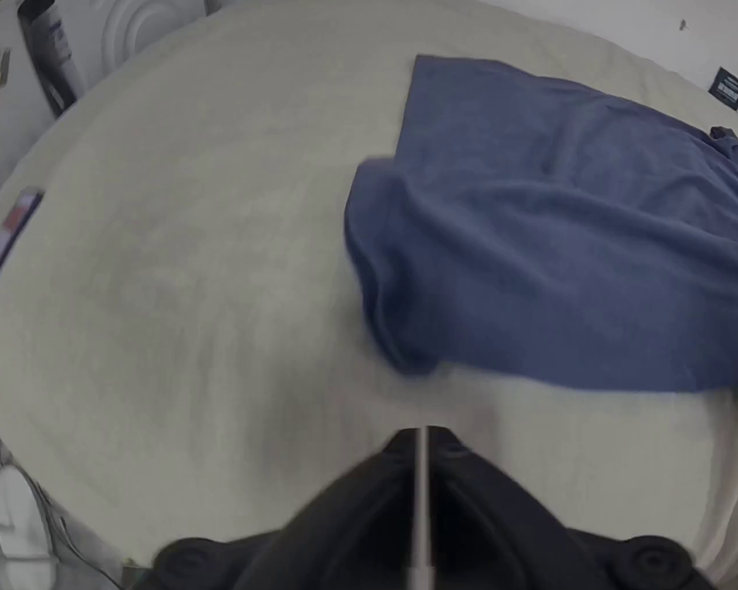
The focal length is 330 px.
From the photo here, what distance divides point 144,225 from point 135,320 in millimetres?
76

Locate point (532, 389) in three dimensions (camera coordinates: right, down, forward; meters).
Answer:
(0.073, 0.044, 0.133)

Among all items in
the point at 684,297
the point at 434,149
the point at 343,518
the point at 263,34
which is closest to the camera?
the point at 343,518

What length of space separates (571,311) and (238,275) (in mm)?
174

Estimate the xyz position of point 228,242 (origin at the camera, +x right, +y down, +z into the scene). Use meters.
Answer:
(-0.084, -0.030, 0.185)

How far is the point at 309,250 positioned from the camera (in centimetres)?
17.8

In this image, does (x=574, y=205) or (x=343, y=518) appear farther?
(x=574, y=205)

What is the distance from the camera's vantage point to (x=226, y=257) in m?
0.179

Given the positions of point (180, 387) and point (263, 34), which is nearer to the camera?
point (180, 387)

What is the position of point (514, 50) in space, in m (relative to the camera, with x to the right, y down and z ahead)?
(0.196, -0.358, 0.357)

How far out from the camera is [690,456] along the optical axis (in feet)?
0.332

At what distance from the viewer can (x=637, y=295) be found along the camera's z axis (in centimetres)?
14.1

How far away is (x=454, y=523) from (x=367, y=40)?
1.609ft

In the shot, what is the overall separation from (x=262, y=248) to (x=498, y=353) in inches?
5.37

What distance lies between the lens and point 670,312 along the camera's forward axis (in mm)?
135

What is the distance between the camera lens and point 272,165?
21.7 cm

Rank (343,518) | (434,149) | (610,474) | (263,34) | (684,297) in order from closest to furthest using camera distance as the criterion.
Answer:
1. (343,518)
2. (610,474)
3. (684,297)
4. (434,149)
5. (263,34)

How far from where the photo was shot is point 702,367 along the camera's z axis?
0.389 ft

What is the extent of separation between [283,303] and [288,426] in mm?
60

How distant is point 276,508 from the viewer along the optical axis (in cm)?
11.8

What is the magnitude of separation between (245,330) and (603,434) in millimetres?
180

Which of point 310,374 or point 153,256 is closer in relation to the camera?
point 310,374

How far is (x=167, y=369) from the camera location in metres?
0.149
